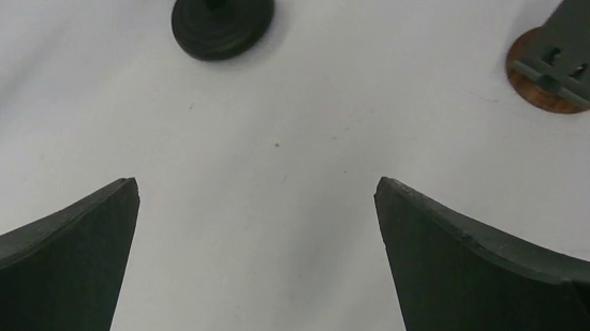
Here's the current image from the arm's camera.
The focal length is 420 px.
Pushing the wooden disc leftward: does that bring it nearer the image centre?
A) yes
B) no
A

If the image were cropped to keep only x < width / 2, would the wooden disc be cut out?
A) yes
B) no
A

